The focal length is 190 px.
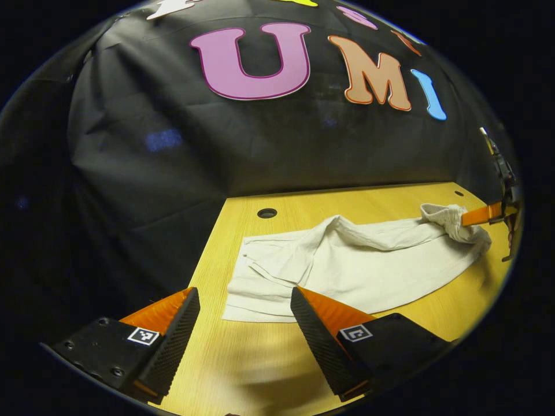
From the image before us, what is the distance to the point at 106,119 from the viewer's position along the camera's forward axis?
29.0cm

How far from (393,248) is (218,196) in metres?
0.512

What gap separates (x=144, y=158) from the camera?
1.341ft

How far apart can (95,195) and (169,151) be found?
0.319 metres

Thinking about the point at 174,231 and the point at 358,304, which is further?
the point at 174,231

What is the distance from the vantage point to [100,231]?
40.3 centimetres

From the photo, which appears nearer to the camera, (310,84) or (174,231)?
(310,84)

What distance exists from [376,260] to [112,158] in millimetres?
710

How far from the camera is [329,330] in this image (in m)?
0.076

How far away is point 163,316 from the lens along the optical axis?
3.00 inches

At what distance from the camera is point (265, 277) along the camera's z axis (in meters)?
0.276

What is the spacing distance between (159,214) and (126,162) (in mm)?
225

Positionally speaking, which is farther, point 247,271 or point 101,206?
point 101,206

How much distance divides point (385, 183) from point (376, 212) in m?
0.235

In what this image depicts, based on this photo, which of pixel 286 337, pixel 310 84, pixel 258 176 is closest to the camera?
pixel 286 337

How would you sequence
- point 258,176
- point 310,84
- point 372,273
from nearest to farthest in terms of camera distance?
point 372,273 < point 310,84 < point 258,176

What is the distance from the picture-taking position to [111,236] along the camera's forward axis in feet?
1.455

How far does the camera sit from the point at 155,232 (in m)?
0.543

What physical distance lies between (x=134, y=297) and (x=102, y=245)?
0.297 m

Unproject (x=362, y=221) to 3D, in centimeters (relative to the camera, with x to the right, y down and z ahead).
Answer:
(22.1, 3.8, 44.0)

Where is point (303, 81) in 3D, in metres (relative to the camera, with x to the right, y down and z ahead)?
(0.089, -0.373, 0.378)

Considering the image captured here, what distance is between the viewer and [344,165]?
0.560 m

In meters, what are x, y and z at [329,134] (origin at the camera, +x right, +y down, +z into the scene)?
(0.158, -0.238, 0.488)
